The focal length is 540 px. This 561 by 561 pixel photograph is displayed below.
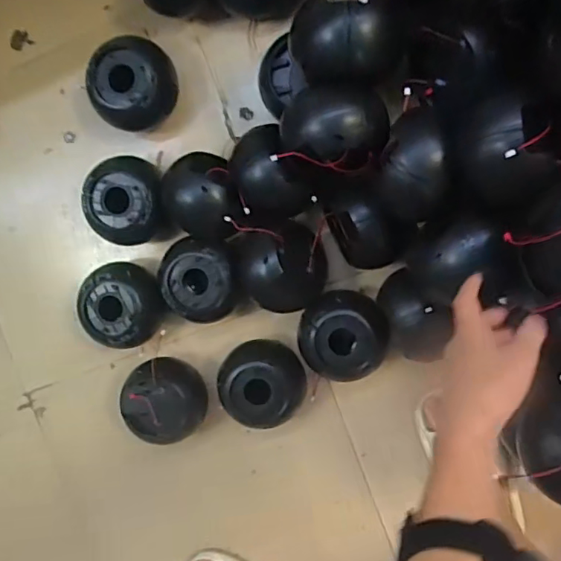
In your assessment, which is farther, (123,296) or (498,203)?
(123,296)

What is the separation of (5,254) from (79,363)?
219 millimetres

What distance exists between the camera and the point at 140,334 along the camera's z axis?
0.804 m

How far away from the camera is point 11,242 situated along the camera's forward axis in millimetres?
904

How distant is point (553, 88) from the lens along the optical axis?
1.678 ft

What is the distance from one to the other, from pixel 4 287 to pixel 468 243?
0.742 m

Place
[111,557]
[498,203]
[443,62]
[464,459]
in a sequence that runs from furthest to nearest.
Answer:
[111,557]
[443,62]
[498,203]
[464,459]

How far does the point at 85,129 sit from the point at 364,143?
1.559 feet

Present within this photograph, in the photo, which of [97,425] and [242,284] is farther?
[97,425]

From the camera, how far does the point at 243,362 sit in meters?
0.805

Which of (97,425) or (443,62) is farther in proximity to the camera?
(97,425)

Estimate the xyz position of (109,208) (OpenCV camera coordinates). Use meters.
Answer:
(-0.243, -0.102, 0.773)

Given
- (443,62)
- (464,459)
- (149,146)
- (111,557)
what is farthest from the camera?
(111,557)

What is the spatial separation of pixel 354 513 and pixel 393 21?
27.88 inches

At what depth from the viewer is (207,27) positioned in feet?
2.671

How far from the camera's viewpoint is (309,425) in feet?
2.845

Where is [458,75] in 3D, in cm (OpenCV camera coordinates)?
(20.1, -23.1, 61.4)

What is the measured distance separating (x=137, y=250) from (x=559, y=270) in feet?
1.953

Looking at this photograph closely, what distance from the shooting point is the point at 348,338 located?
785 millimetres

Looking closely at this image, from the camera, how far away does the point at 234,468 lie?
2.927 feet

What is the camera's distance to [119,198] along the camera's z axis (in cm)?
77.2

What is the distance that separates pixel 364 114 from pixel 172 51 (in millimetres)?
364

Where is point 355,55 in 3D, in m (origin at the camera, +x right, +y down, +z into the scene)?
(0.083, -0.249, 0.600)
